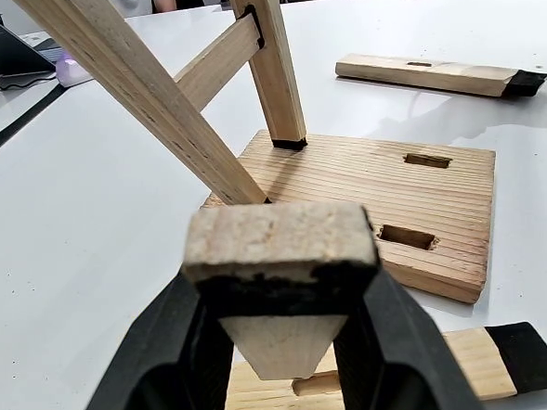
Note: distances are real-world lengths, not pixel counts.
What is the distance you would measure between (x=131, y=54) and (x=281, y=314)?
5.94 inches

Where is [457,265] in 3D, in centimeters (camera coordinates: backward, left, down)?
(-18.7, -12.2, 4.1)

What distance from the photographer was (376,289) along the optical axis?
0.066 m

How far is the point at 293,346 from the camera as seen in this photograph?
3.11 inches

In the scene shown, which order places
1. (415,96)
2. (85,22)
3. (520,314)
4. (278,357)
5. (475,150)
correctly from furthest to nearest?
(415,96) → (475,150) → (520,314) → (85,22) → (278,357)

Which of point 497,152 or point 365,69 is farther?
point 365,69

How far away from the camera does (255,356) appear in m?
0.087

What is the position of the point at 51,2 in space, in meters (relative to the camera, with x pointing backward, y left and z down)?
(-0.124, 0.096, -0.088)

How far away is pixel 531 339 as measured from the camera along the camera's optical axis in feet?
0.511

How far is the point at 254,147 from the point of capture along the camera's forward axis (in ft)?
1.068

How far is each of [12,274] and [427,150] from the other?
17.30 inches

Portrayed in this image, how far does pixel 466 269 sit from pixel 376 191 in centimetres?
9.0

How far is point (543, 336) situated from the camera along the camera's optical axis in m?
0.166

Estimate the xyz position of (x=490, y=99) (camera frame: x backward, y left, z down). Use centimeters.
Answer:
(-32.1, -24.2, -11.7)

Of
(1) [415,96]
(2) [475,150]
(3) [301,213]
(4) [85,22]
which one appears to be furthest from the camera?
(1) [415,96]

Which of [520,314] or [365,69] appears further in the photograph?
[365,69]

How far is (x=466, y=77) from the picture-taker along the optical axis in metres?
0.324

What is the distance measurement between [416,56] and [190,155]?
38.5cm

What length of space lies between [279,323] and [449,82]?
14.95 inches

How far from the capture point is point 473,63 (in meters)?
0.375

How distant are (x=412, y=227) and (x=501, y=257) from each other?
65 millimetres

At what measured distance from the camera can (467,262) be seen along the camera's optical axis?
186mm

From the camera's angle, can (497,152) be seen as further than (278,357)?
Yes
